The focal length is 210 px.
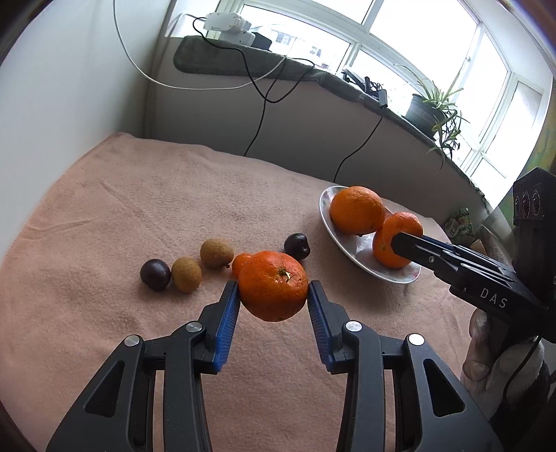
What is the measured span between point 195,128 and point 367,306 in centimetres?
46.7

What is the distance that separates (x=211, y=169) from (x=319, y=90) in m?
0.301

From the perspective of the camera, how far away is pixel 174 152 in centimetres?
28.5

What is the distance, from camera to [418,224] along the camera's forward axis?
151mm

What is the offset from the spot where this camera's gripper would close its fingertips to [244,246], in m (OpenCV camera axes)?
(-0.030, -0.020, 0.084)

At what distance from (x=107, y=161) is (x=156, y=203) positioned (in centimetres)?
12.7

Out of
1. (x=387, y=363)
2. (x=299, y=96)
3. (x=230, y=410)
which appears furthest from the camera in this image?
(x=299, y=96)

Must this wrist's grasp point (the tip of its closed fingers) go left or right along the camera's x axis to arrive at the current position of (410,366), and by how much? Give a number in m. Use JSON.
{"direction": "right", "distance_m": 0.048}

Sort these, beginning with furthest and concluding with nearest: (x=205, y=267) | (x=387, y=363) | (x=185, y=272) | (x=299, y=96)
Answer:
(x=299, y=96)
(x=205, y=267)
(x=185, y=272)
(x=387, y=363)

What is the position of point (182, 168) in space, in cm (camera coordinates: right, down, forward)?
(-12.4, -8.5, 26.5)

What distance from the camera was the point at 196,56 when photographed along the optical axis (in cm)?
30.1

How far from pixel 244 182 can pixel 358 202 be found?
6.02 inches

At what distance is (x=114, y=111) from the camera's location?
244 mm

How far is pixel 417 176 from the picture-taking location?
1.851 feet

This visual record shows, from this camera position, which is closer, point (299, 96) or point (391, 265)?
point (391, 265)

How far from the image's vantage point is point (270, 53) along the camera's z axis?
12.75 inches

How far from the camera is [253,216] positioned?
9.76 inches

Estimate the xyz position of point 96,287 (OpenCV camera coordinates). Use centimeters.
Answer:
(-14.2, 4.4, 12.3)

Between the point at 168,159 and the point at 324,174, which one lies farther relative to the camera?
the point at 324,174

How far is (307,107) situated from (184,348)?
1.560 feet

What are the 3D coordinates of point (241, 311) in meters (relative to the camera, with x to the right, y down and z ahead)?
(-0.026, 0.064, 0.162)

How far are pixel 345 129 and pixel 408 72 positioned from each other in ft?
3.669

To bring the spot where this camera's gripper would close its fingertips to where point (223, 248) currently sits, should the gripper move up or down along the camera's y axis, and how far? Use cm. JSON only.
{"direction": "up", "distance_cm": 2.0}

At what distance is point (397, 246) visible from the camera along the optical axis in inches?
5.79

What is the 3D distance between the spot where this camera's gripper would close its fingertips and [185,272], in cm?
7.0

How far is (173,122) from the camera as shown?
15.81 inches

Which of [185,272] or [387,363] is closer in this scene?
[387,363]
